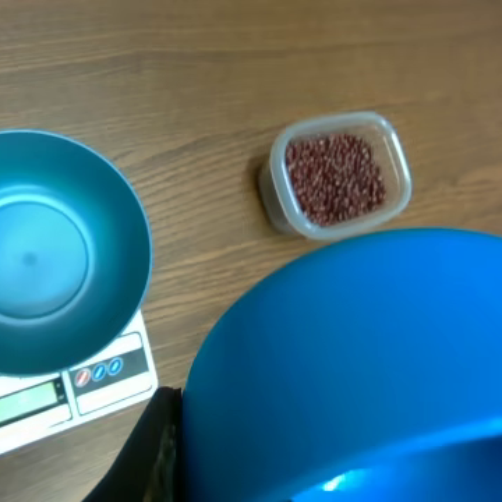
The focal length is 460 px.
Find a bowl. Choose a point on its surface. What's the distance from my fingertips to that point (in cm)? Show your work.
Where the fingertips would meet: pixel (193, 411), depth: about 9.5 cm
Bowl: pixel (21, 251), depth: about 36.2 cm
Forward = object depth - fingertip depth = 36.2 - 9.5 = 26.7 cm
Right of the fingertips: about -14.0 cm
Down from the fingertips: about -3.4 cm
Total distance = sqrt(forward^2 + right^2 + down^2) = sqrt(26.7^2 + (-14.0)^2 + (-3.4)^2) = 30.3 cm
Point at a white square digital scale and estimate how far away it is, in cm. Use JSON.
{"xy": [21, 409], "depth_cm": 36.6}
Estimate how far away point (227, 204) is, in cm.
48.0
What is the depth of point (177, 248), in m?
0.45
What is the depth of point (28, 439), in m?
0.37
